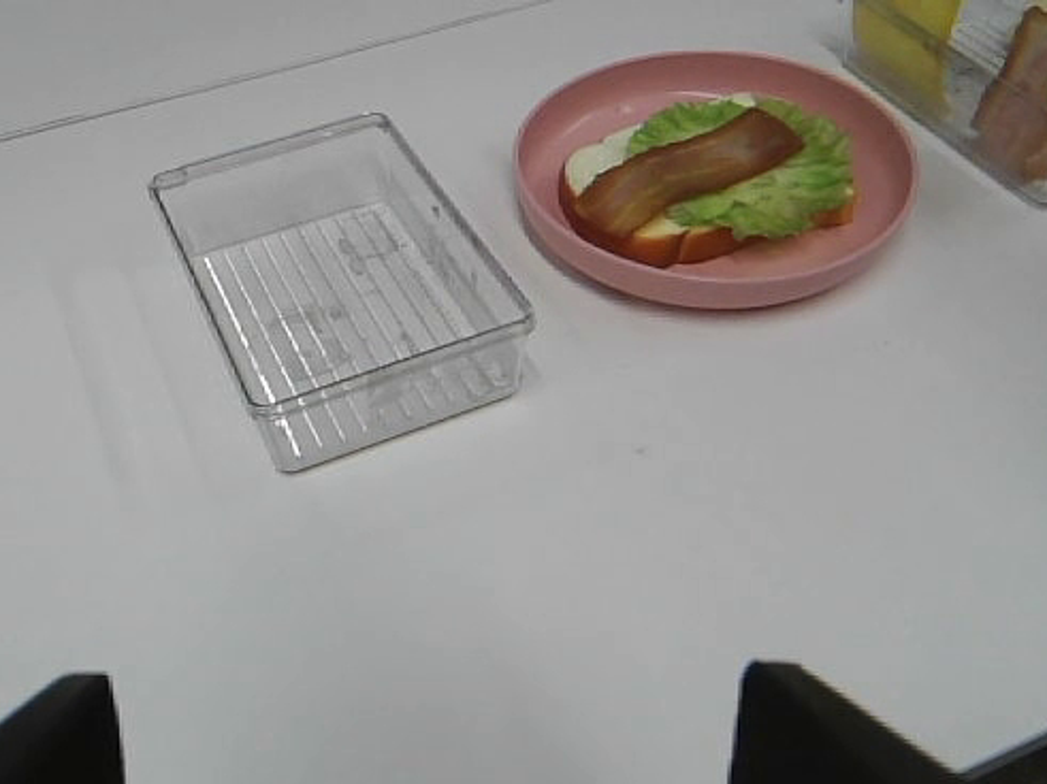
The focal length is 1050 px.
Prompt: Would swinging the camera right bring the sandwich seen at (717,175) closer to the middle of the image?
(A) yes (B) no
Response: (A)

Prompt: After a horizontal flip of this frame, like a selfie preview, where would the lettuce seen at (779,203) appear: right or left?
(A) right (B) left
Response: (B)

